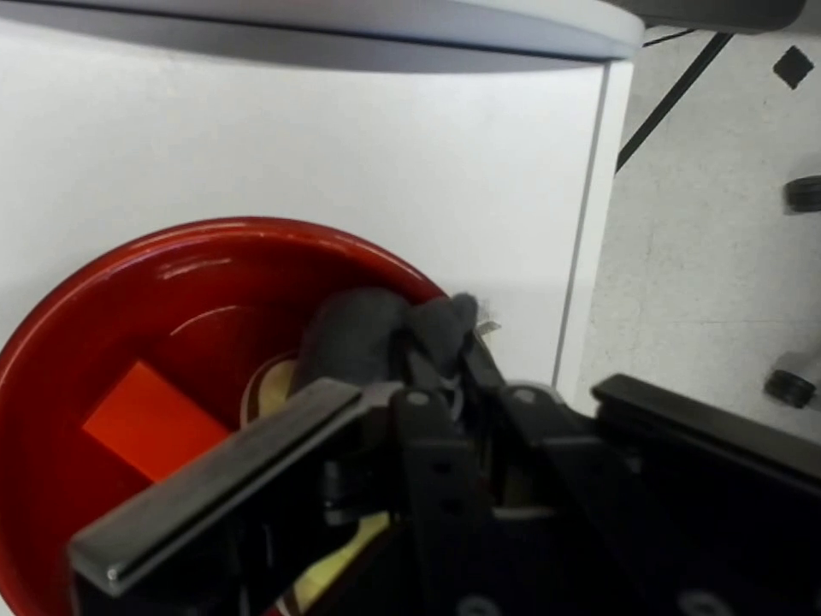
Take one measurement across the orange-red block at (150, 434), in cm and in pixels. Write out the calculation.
Actual span ≈ 3.0 cm
Edges: (126, 464), (184, 394)
Span in pixels = √((184 - 126)² + (464 - 394)²) = 91 px
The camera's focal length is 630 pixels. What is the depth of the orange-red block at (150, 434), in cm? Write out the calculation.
Depth = focal length × actual span / span in pixels = 630 × 3.0 / 91 = 20.8 cm
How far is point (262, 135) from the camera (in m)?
0.21
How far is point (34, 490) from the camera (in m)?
0.20
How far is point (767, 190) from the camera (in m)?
1.21
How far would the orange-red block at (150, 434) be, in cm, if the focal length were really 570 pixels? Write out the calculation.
Depth = focal length × actual span / span in pixels = 570 × 3.0 / 91 = 18.8 cm
